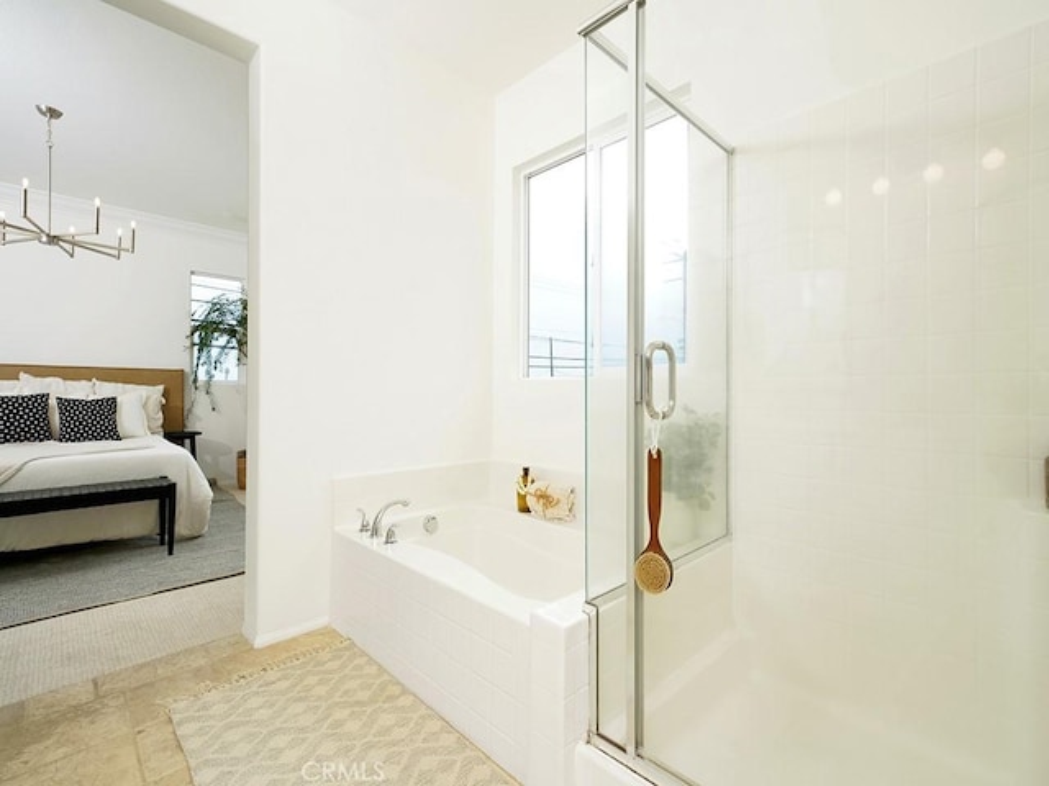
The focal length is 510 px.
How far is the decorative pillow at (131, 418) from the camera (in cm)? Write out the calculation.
Edges: (126, 393), (135, 437)
True size parallel to the image plane ≈ 38.7 cm
Size in pixels = √((135 − 126)² + (437 − 393)²) = 45 px
Distance from the camera = focal length × true size / size in pixels = 510 × 38.7 / 45 = 438.6 cm
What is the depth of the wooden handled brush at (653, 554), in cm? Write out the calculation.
Edges: (649, 449), (663, 592)
True size parallel to the image plane ≈ 35.7 cm
Size in pixels = √((663 − 649)² + (592 − 449)²) = 144 px
Distance from the camera = focal length × true size / size in pixels = 510 × 35.7 / 144 = 126.4 cm
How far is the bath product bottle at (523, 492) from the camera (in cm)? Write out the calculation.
Edges: (523, 466), (523, 513)
True size parallel to the image plane ≈ 22.9 cm
Size in pixels = 513 − 466 = 47 px
Distance from the camera = focal length × true size / size in pixels = 510 × 22.9 / 47 = 248.5 cm
